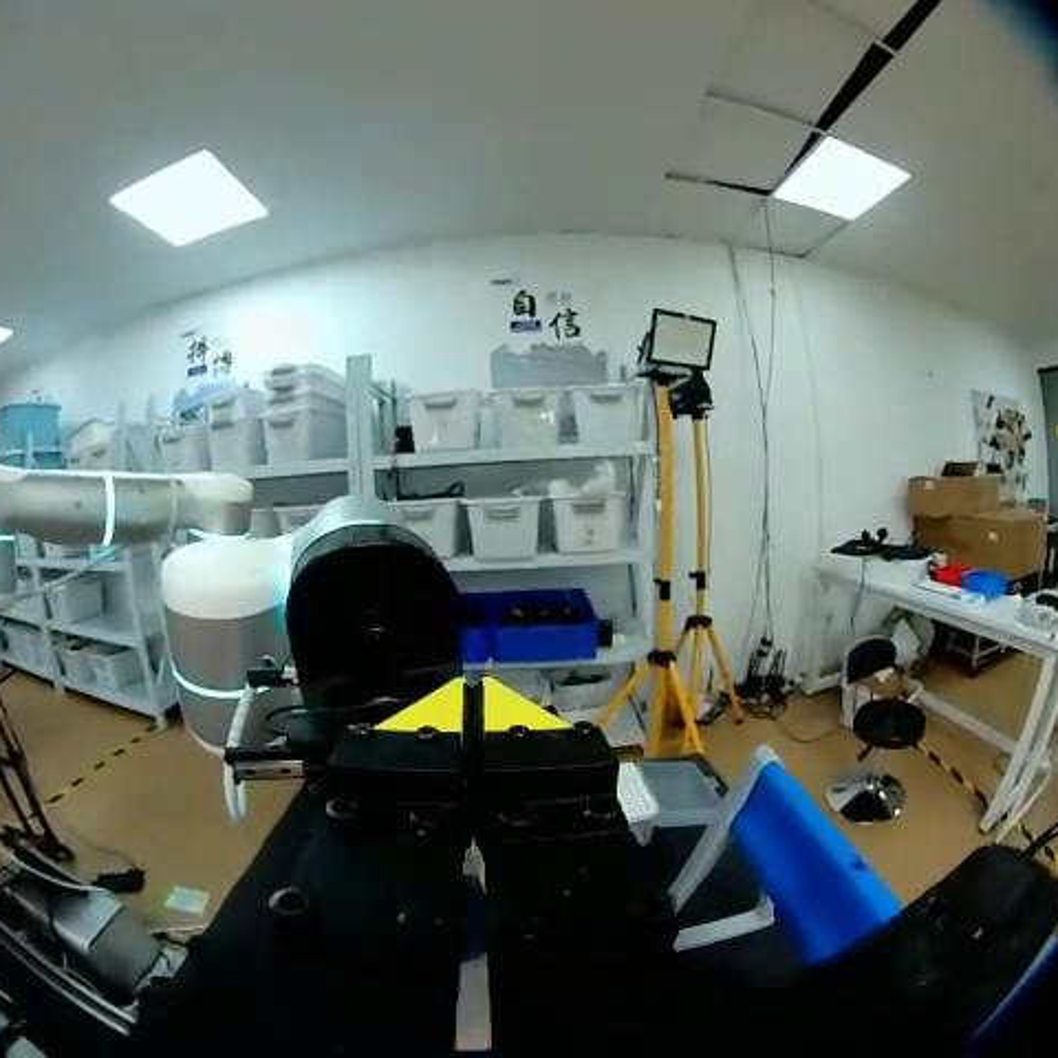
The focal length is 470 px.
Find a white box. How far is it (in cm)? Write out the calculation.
Location: (503, 523)
Edge pixels: (472, 530), (538, 526)
Size in pixels = sqrt((538 - 472)^2 + (530 - 526)^2) = 66 px
Physical size: about 24.5 cm
Distance from the camera = focal length * physical size / size in pixels = 470 * 24.5 / 66 = 174.5 cm
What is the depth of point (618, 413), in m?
1.73
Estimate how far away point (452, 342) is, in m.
2.29
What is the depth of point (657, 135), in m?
1.32
